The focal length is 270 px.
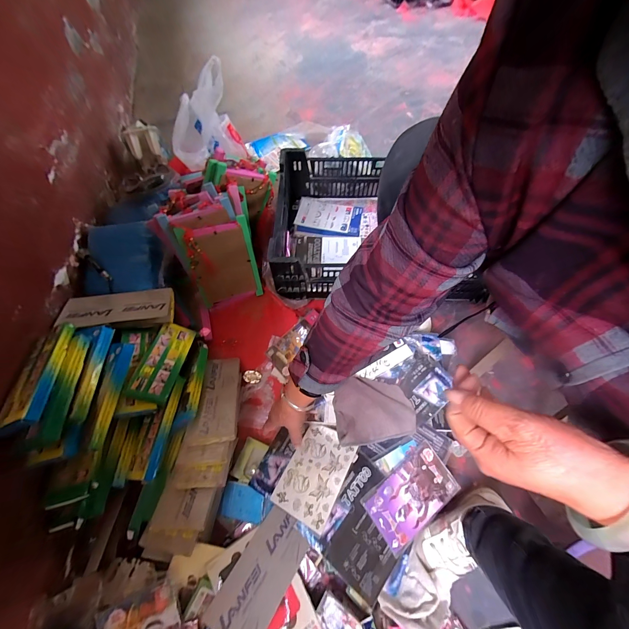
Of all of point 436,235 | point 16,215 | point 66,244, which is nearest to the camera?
point 436,235

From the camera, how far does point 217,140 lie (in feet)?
3.00

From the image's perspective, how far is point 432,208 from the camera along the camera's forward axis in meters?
0.20

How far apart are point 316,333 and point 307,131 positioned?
1.01 metres

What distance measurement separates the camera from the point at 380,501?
0.48 meters

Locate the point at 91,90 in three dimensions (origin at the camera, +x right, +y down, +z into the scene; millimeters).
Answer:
(-834, -836, 1015)

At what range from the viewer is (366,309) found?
0.972 ft

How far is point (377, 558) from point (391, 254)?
514mm

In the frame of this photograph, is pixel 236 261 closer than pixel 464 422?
No

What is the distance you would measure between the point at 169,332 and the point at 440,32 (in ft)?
7.13

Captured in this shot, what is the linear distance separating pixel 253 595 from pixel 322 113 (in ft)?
5.22

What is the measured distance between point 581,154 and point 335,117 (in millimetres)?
1316

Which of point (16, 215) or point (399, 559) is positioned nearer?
point (399, 559)

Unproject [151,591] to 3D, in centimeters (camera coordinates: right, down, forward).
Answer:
(-25.0, 42.3, 41.5)

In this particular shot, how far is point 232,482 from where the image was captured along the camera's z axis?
545mm

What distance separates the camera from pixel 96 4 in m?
1.35

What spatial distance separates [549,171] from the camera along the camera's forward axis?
14.7 cm

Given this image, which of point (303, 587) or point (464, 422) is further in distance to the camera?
point (303, 587)

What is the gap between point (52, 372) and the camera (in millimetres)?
451

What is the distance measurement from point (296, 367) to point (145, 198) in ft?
2.21

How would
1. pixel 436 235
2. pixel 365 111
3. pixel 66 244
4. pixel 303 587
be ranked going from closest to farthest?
pixel 436 235
pixel 303 587
pixel 66 244
pixel 365 111

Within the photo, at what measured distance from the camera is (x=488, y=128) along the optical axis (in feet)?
0.48

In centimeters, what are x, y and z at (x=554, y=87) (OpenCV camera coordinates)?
(10.9, -10.3, 12.3)
